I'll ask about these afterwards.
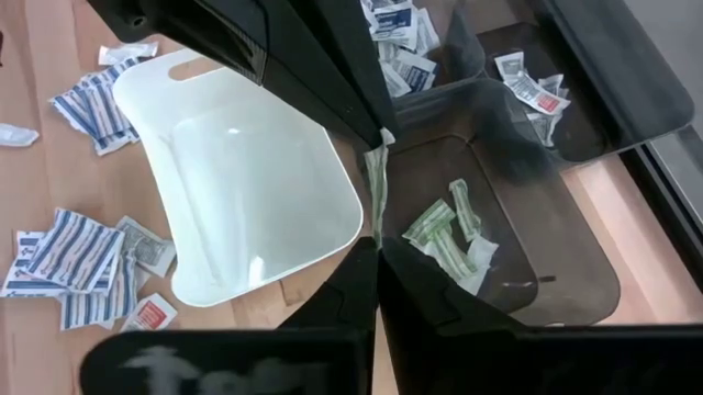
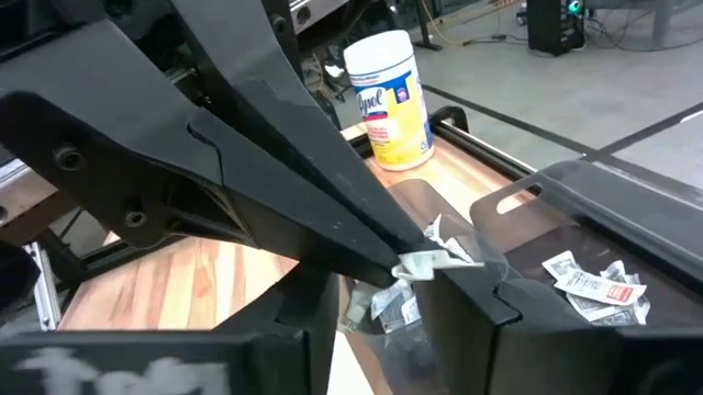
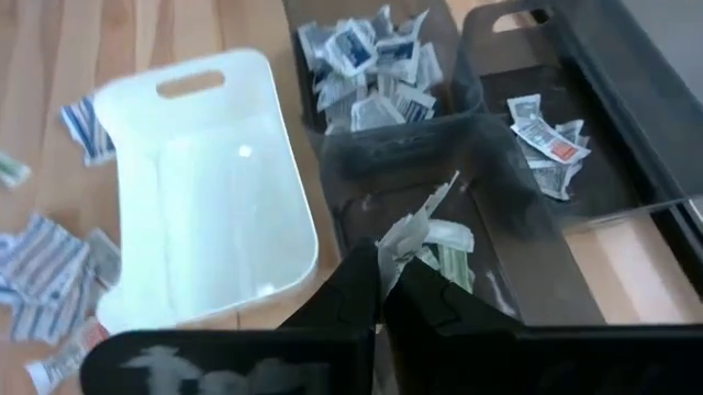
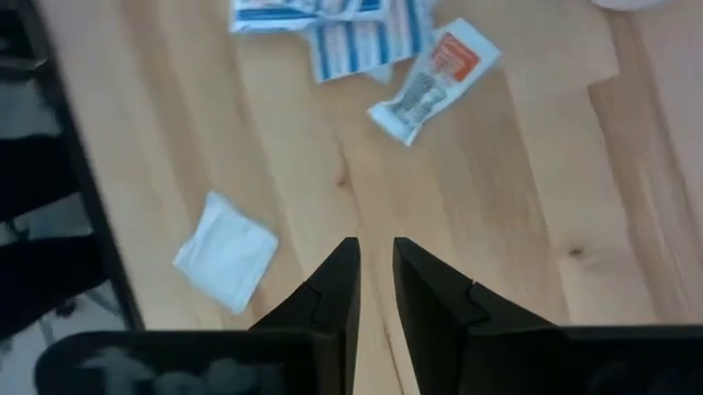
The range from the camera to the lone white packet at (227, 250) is 0.227 metres.
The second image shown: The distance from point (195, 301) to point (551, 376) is 0.541 metres.
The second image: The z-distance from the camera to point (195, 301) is 0.511 metres.
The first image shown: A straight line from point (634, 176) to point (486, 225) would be 0.165 metres long.
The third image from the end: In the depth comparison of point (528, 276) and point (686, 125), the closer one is point (528, 276).
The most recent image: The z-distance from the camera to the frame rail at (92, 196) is 0.259 metres.
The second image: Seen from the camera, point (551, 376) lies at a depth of 0.048 metres.
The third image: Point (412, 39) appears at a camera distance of 0.325 metres.
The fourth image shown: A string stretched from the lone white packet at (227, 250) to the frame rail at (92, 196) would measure 0.121 metres.
